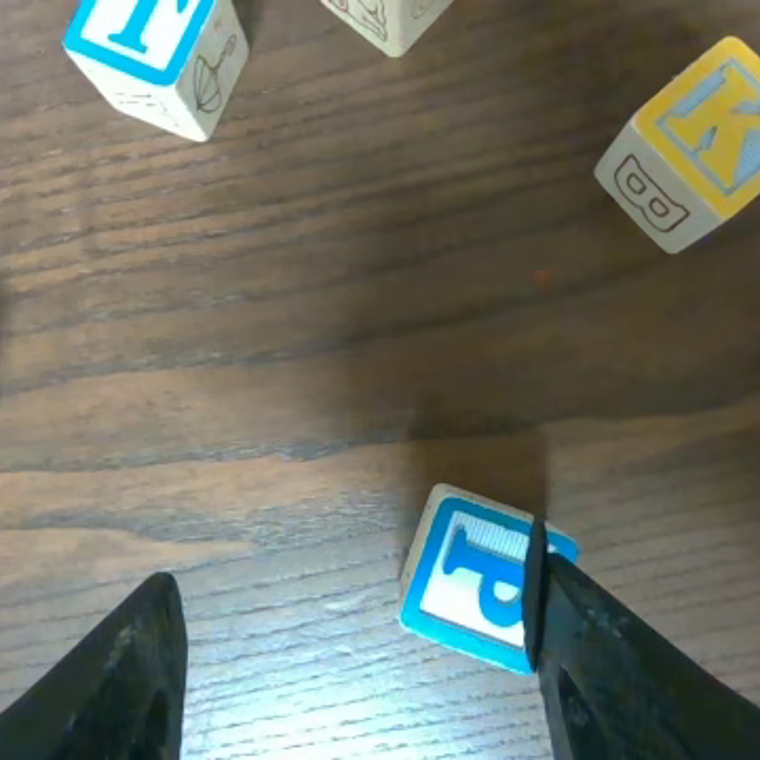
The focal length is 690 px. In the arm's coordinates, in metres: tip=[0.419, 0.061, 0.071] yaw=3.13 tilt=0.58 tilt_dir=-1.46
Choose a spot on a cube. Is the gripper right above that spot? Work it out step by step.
Cube: pixel (467, 552)
Where the gripper would land: (367, 560)
Gap right in the picture ≈ 0.022 m
Gap up in the picture ≈ 0.005 m
Picture right, in the arm's axes = (cos(yaw), sin(yaw)) = (cos(3.13), sin(3.13)) = (-1.000, 0.012)
Picture up, in the arm's axes = (-sin(yaw), cos(yaw)) = (-0.012, -1.000)
Move = gap right × picture right + gap up × picture up = 0.022 × (-1.000, 0.012) + 0.005 × (-0.012, -1.000) = (-0.022, -0.005) m
New position = tip + move = (0.419, 0.061) + (-0.022, -0.005) = (0.397, 0.056) m
Length of the move = √((-0.022)² + (-0.005)²) = 0.023 m
Lined up (within 0.02 m)? 0.023 ≥ 0.02, so no
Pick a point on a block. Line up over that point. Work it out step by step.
Block: pixel (725, 129)
Where the gripper would land: (367, 560)
Gap right in the picture ≈ 0.078 m
Gap up in the picture ≈ 0.093 m
Picture right, in the arm's axes = (cos(yaw), sin(yaw)) = (cos(3.13), sin(3.13)) = (-1.000, 0.012)
Picture up, in the arm's axes = (-sin(yaw), cos(yaw)) = (-0.012, -1.000)
Move = gap right × picture right + gap up × picture up = 0.078 × (-1.000, 0.012) + 0.093 × (-0.012, -1.000) = (-0.079, -0.092) m
New position = tip + move = (0.419, 0.061) + (-0.079, -0.092) = (0.340, -0.031) m
Length of the move = √((-0.079)² + (-0.092)²) = 0.121 m
Lined up before moving (within 0.02 m)? 0.121 ≥ 0.02, so no
